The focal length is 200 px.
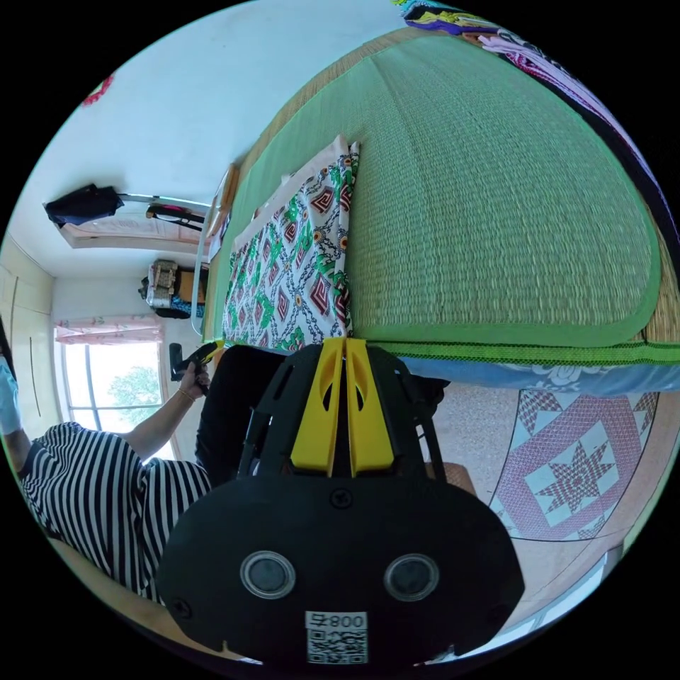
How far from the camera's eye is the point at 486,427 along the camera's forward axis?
68.5 centimetres

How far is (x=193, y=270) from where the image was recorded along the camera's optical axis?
8.445ft

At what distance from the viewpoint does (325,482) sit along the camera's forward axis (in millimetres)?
48

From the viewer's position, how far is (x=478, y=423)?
71.5 cm

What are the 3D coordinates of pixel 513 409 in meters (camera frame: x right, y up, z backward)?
(0.707, -0.260, -0.612)

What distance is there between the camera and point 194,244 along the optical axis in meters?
2.122

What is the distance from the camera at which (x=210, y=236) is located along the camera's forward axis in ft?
3.951

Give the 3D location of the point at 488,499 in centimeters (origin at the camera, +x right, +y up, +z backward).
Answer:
(70.9, -74.1, -62.8)

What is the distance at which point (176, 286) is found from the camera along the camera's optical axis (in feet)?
7.734

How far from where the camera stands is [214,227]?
1.118 metres

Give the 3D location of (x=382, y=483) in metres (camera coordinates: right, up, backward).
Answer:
(0.012, -0.039, -0.048)

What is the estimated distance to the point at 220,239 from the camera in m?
1.096
